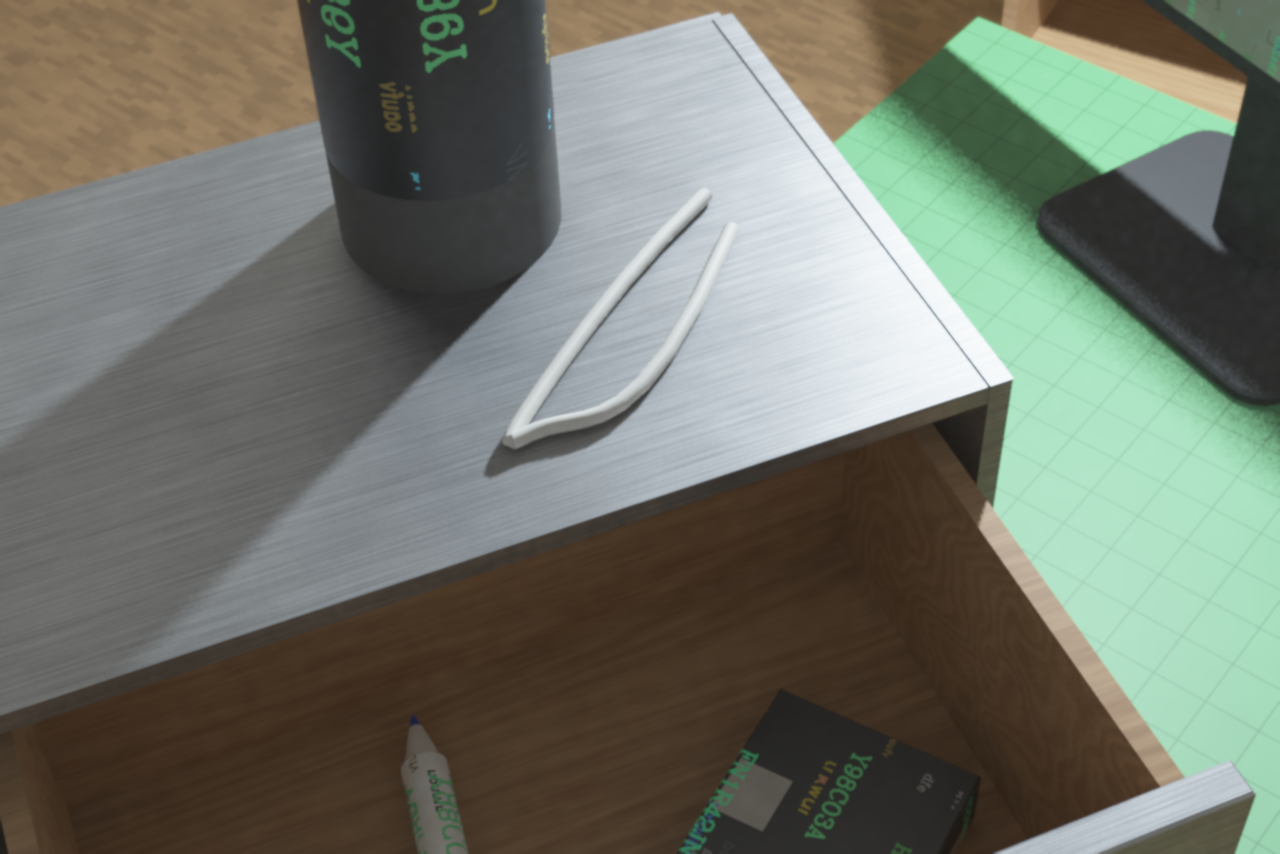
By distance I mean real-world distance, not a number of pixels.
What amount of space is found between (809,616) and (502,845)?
0.14 metres

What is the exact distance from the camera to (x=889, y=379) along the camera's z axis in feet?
2.04

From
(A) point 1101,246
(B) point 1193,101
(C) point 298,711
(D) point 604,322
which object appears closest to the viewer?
(D) point 604,322

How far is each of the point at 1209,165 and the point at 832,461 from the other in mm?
719

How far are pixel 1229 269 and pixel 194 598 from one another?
0.88m

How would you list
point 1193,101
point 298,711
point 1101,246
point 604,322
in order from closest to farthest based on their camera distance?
point 604,322 → point 298,711 → point 1101,246 → point 1193,101

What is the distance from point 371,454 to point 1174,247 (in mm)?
812

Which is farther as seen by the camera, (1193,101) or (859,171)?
(1193,101)

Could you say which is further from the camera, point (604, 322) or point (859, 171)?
point (859, 171)

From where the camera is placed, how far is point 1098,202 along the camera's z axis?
1317mm

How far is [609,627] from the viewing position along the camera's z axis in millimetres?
732

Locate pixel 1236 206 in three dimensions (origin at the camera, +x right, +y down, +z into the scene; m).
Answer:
(0.381, -0.141, 1.268)

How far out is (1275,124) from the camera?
1.21m

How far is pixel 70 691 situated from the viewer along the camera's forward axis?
54.9 cm

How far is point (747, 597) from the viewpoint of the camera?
29.12 inches

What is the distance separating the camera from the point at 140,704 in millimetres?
663

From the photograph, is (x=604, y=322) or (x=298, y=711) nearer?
(x=604, y=322)

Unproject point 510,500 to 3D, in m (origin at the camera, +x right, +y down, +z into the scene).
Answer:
(-0.039, 0.022, 0.592)

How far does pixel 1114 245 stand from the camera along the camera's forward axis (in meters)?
1.29

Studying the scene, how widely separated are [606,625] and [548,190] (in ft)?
0.56

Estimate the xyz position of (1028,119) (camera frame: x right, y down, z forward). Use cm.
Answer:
(27.3, -21.6, 139.5)

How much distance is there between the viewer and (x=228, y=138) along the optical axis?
241.5cm

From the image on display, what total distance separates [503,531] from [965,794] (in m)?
0.18
